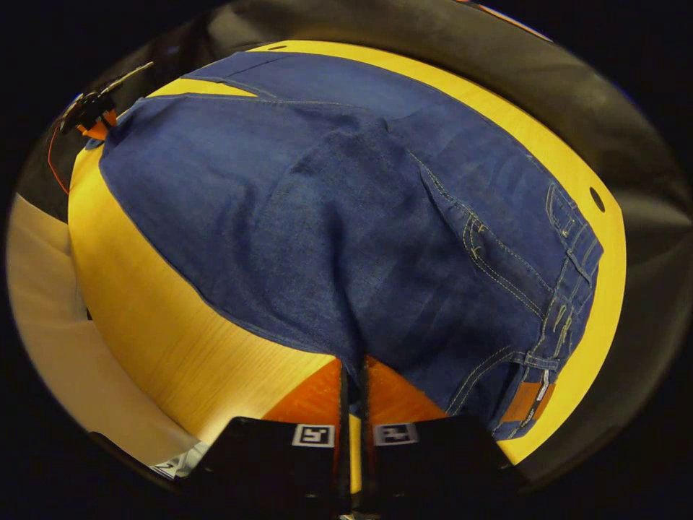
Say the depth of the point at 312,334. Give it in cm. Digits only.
14.0
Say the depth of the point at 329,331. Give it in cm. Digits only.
14.0
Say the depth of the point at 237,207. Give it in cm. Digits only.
16.5
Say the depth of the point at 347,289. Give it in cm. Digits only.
15.1
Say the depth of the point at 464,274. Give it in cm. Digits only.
15.2
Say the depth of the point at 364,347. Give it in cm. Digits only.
13.9
